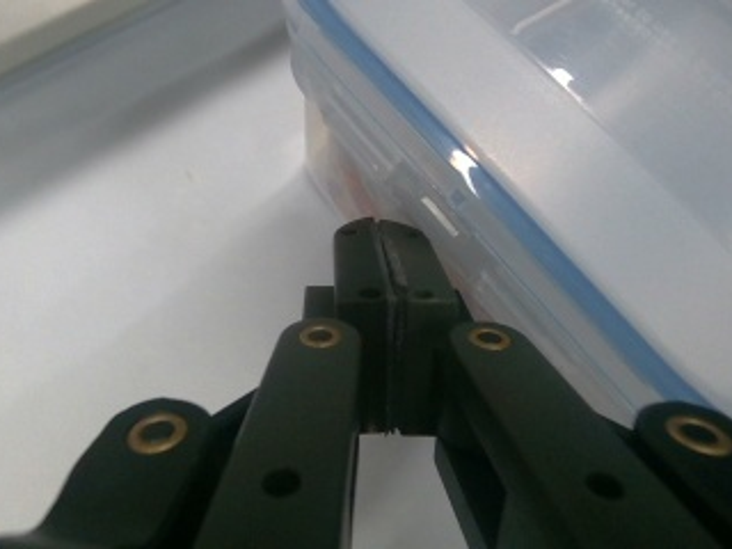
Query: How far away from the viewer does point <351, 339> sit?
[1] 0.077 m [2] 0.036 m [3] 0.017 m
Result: 1
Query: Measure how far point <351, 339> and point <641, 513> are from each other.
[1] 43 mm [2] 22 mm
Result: 1
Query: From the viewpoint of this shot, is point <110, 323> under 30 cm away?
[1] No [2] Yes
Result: 2
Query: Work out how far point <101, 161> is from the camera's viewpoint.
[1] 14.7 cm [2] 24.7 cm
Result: 1
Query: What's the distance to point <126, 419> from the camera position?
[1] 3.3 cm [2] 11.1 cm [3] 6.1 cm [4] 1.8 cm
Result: 3
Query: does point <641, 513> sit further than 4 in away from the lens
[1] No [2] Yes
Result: 1
